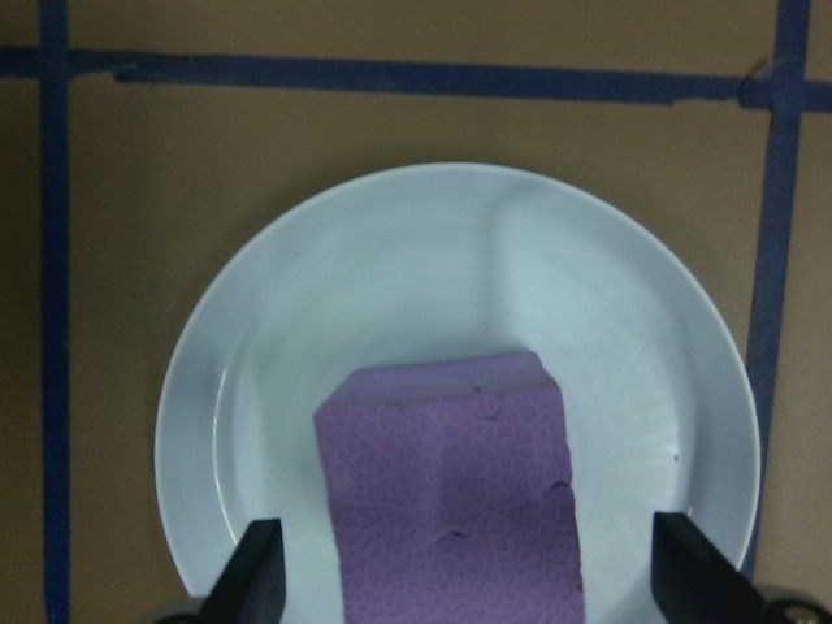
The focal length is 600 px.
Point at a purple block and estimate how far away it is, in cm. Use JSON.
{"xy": [447, 494], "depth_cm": 16.4}
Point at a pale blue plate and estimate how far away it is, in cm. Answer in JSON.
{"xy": [261, 337], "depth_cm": 21.6}
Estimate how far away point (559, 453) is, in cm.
16.3
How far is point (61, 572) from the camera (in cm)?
23.1
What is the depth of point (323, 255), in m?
0.211
